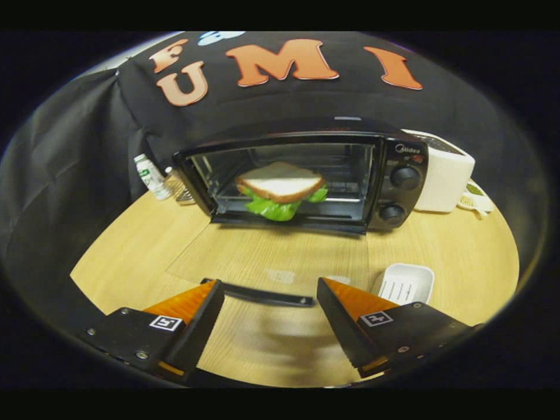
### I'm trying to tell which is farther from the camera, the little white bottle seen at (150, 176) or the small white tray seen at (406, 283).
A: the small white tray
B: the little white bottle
B

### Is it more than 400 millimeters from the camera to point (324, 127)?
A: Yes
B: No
B

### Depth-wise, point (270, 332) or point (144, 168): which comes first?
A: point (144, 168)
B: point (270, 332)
B

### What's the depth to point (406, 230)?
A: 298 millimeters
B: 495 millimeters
A

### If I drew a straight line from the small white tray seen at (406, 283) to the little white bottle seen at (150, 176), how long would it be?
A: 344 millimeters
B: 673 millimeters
B

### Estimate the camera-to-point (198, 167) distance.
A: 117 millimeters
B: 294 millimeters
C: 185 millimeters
B

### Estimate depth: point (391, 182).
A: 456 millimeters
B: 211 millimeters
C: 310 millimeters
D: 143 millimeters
B

